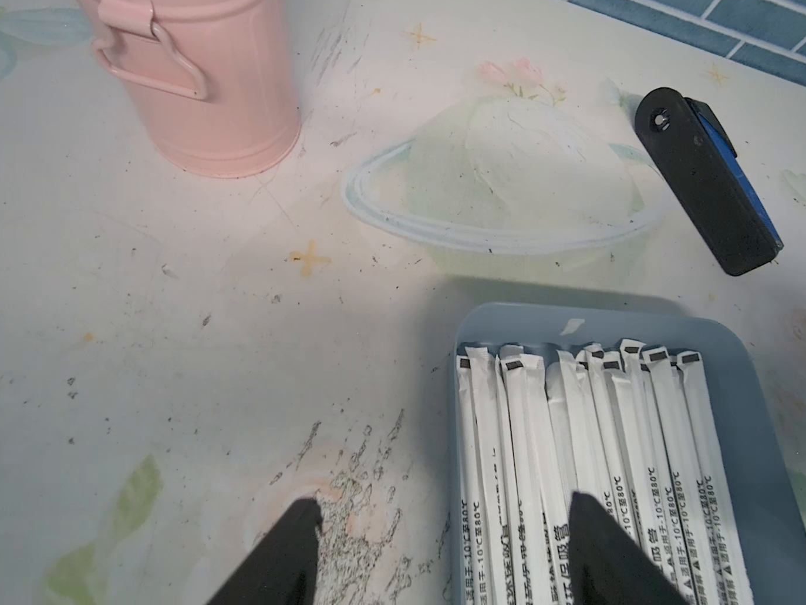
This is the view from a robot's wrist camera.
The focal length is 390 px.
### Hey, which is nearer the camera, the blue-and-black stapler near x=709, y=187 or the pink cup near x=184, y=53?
The pink cup.

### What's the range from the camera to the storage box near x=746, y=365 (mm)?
Approx. 238 millimetres.

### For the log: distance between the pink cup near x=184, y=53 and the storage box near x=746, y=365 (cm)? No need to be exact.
Approx. 33 centimetres.

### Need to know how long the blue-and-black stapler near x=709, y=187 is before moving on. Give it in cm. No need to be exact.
Approx. 16 centimetres.

